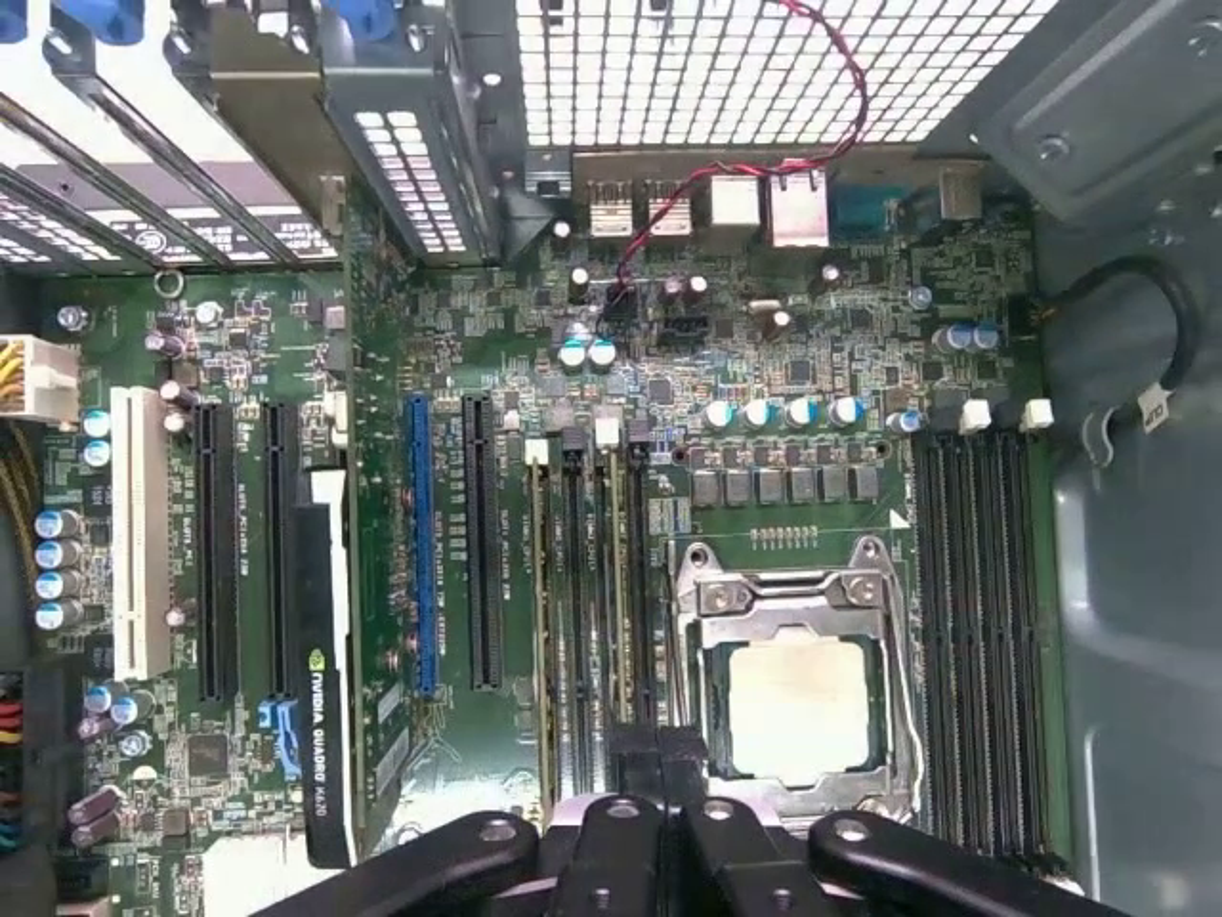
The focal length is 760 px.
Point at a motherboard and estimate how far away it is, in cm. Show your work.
Location: (485, 516)
Edge pixels: (71, 571), (1044, 499)
Size in pixels = sqrt((1044 - 71)**2 + (571 - 499)**2) = 976 px
Actual size ~ 30.9 cm
Distance = focal length * actual size / size in pixels = 760 * 30.9 / 976 = 24.1 cm
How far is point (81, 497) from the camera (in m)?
0.229
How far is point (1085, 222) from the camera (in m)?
0.203
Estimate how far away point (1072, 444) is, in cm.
24.1
